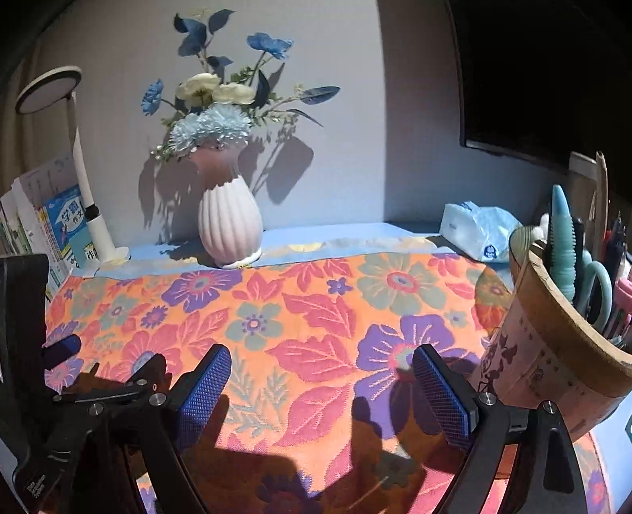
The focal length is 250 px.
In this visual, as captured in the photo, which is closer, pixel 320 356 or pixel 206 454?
pixel 206 454

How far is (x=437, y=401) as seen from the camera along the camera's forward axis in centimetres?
7.6

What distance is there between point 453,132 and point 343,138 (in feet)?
0.654

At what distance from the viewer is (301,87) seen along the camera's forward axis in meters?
0.314

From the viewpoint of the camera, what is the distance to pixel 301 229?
442 millimetres

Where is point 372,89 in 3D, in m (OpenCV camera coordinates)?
(0.090, -0.276, 0.331)

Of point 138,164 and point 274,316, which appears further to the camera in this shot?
point 138,164

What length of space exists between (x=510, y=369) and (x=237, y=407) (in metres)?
0.176

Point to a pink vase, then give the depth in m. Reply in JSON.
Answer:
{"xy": [229, 227], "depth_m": 0.300}

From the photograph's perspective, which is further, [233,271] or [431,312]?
[233,271]

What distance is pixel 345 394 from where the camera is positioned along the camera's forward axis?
0.518ft

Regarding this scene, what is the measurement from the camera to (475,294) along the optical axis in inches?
9.16

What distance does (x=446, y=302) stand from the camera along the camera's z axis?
229 mm

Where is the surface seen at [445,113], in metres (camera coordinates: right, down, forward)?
(0.221, -0.257, 0.338)

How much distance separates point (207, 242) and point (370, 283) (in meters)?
0.216

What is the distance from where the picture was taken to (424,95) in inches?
12.85

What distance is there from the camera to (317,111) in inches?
13.90
